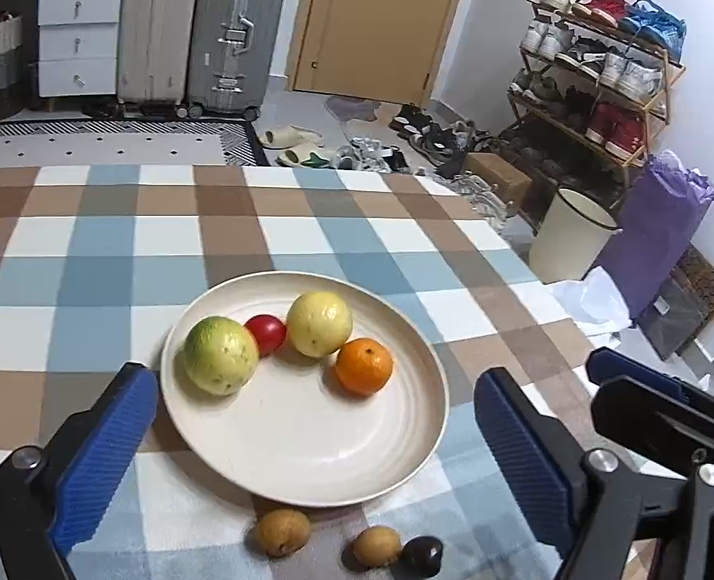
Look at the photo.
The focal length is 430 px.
Of the spot at pixel (x=150, y=76) and the cream plate at (x=299, y=455), the camera is closer to the cream plate at (x=299, y=455).
The distance from the camera to the checked worktop at (x=60, y=259) is 321 mm.
The camera sees the spot at pixel (x=4, y=144) at a depth of 1154 mm.
From the viewpoint of this photo, the small red tomato at (x=265, y=334) is 300 mm away.
The range from the camera to the spot at pixel (x=195, y=83) is 1556 mm.
